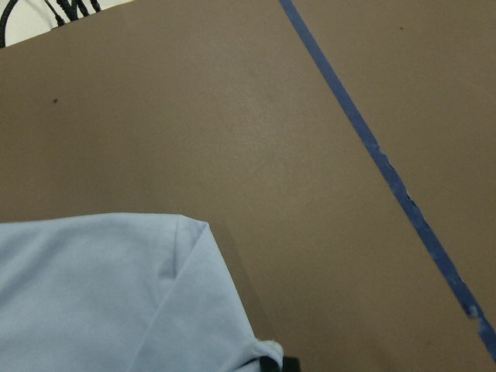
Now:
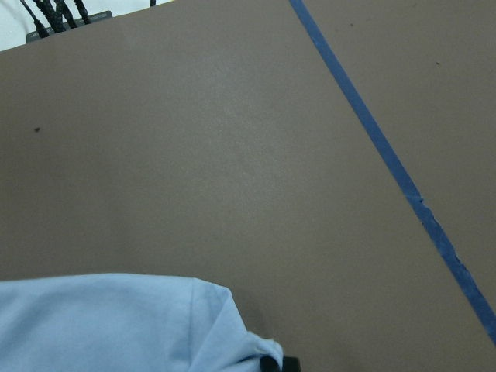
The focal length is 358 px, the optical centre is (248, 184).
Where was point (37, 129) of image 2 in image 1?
[55, 100]
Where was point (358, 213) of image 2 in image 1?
[323, 158]
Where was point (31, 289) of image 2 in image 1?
[51, 226]
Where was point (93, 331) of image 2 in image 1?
[99, 257]
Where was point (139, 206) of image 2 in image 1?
[136, 159]
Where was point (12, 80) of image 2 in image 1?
[35, 64]
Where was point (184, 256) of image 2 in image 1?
[173, 197]
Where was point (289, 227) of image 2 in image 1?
[262, 172]
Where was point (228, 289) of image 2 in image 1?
[207, 223]
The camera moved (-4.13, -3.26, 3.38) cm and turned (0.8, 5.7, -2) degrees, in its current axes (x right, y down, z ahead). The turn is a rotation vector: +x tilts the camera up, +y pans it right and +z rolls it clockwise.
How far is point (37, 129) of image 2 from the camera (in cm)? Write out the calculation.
Match in image 1: (55, 100)
Lens distortion: small
With the camera's turn undone = (55, 100) rotated by (-0.8, -5.7, 2) degrees = (10, 93)
Parallax in y = 93 - 129 = -36 px
Pixels from centre = 93 - 184 = -91 px
Depth = (focal length * move down - pixels from centre * move ahead) / parallax = (358 * (-3.26) - (-91) * 3.38) / (-36) = (-1167.08 - (-307.58)) / (-36) = -859.5 / (-36) = 23.9 cm
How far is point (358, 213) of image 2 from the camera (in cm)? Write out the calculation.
Match in image 1: (323, 158)
Lens distortion: small
With the camera's turn undone = (323, 158) rotated by (-0.8, -5.7, 2) degrees = (287, 165)
Parallax in x = 287 - 358 = -71 px
Pixels from centre = 287 - 248 = 39 px
Depth = (focal length * move right - pixels from centre * move ahead) / parallax = (358 * (-4.13) - 39 * 3.38) / (-71) = (-1478.54 - 131.82) / (-71) = -1610.36 / (-71) = 22.7 cm
